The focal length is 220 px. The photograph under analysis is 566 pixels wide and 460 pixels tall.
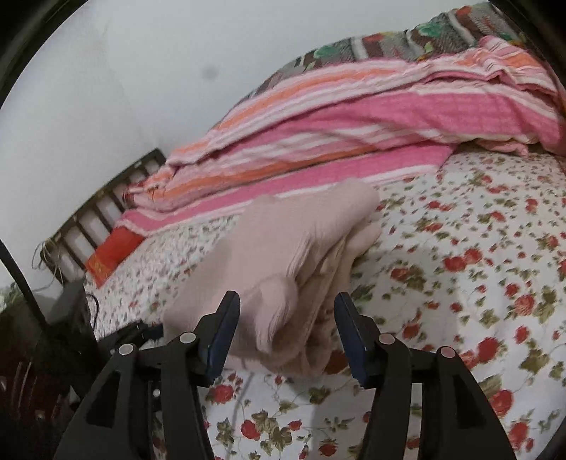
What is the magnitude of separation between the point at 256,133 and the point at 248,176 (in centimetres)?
11.1

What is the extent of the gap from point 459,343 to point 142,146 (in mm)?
1549

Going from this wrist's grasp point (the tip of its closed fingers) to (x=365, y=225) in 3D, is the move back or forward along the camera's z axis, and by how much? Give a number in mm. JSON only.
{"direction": "forward", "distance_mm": 86}

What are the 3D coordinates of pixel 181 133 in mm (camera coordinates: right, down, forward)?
(-573, -585, 976)

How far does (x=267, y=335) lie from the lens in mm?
110

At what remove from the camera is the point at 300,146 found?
1.314 feet

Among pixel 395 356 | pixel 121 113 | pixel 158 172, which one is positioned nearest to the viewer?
pixel 395 356

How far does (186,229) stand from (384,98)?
567mm

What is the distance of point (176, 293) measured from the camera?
318 millimetres

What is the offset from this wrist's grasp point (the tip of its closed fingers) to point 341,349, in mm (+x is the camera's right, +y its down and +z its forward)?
(38, 42, 12)

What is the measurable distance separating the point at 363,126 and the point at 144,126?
1354 mm

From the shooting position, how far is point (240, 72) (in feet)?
2.089

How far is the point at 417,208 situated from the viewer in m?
0.234

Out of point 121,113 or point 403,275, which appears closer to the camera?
point 403,275

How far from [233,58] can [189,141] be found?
0.524 metres

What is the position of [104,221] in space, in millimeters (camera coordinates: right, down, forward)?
(-987, -108, 868)

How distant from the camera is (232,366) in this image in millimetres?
159

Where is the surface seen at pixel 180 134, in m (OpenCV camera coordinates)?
(-0.579, -0.581, 0.979)

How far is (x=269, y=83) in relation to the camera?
1.517ft

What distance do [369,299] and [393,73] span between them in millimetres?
373

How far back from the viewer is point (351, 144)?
0.358m

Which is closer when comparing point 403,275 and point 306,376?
point 306,376

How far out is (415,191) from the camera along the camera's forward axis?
0.854 feet

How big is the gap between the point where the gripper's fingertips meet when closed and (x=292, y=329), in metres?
0.021

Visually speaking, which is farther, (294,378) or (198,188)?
(198,188)

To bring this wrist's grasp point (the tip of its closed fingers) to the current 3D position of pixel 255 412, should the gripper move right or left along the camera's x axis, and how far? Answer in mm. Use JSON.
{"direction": "left", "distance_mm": 25}

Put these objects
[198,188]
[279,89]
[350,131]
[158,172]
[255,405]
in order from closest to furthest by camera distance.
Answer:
[255,405]
[350,131]
[279,89]
[198,188]
[158,172]
